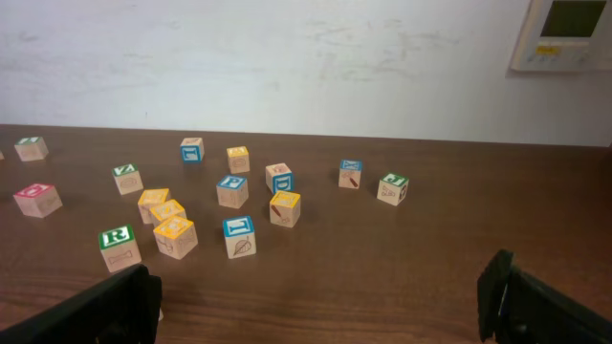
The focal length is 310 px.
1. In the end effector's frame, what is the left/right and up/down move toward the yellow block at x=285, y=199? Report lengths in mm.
You'd move 23 millimetres left and 116 millimetres down.
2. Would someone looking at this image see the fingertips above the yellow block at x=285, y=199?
No.
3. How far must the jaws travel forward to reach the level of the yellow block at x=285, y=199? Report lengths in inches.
Roughly 10.1 inches ahead of the tips.
